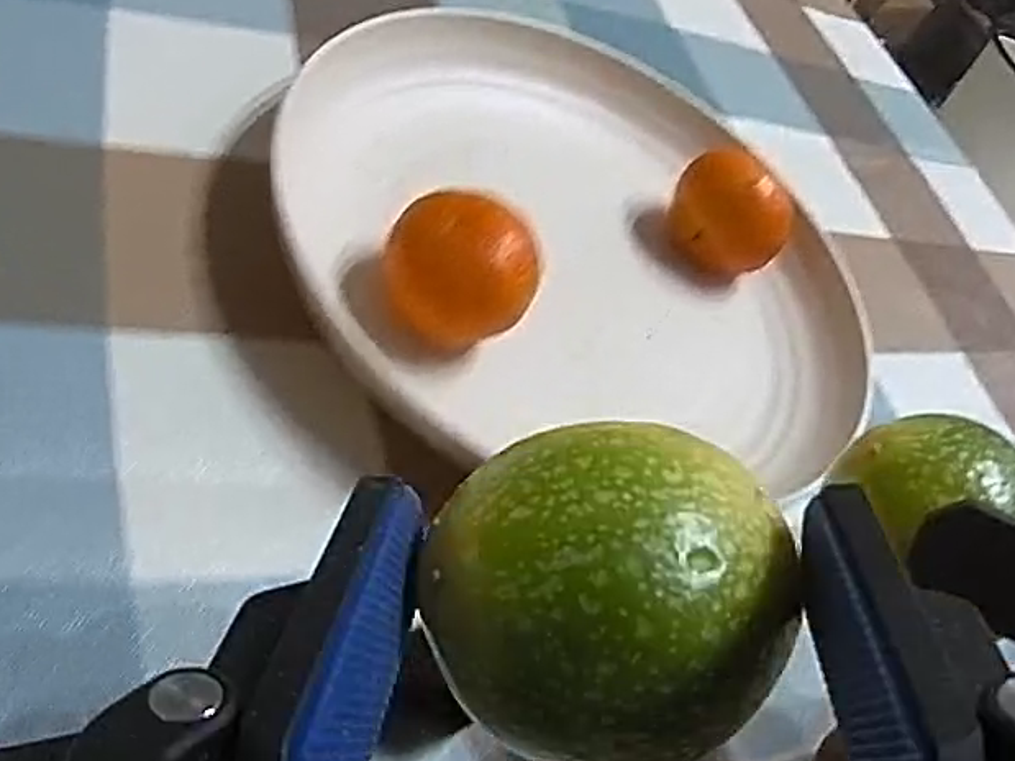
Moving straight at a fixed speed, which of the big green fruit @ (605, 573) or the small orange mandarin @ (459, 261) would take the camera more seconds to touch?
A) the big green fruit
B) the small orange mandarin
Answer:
B
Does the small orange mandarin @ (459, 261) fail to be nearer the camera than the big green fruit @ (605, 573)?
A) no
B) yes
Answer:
B
